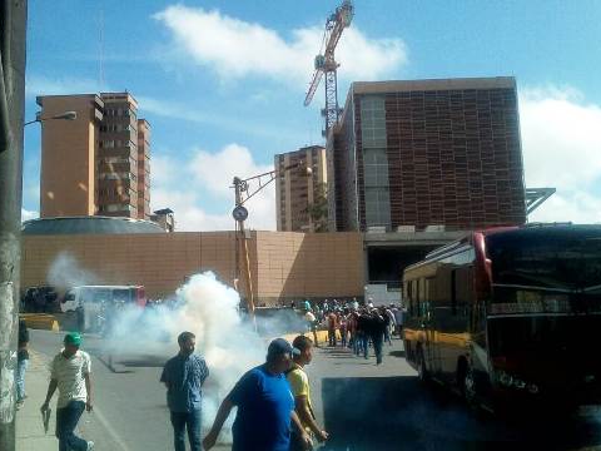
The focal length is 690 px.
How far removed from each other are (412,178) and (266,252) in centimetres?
1637

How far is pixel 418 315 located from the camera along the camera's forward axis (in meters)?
16.0

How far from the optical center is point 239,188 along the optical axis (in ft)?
91.2

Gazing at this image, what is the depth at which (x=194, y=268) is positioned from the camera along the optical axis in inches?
2129

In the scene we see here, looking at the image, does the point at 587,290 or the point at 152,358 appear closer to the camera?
the point at 587,290

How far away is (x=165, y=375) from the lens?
7.38 meters

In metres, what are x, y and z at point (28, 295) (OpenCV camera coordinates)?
(-18.48, 4.72, 45.74)

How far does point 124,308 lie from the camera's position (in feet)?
99.8

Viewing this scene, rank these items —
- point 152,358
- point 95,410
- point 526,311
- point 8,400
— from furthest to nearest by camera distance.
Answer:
1. point 152,358
2. point 95,410
3. point 526,311
4. point 8,400

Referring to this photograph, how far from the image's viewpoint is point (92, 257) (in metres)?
53.6

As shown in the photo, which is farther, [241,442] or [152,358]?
[152,358]

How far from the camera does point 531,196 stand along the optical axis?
6305 cm

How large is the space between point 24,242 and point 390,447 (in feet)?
163

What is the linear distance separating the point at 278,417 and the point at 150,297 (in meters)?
50.7

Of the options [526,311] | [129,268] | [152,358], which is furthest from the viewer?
[129,268]

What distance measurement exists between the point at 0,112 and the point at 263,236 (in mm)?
49021

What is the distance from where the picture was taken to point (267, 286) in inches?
2098

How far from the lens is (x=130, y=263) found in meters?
53.8

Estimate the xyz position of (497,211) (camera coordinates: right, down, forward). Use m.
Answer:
(17.36, -1.27, 61.53)

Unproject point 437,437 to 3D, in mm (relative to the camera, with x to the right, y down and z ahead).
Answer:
(1940, 3011, 9854)

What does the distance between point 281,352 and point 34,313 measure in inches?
1591

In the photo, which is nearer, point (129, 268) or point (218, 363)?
point (218, 363)

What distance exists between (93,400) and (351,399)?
5.11m
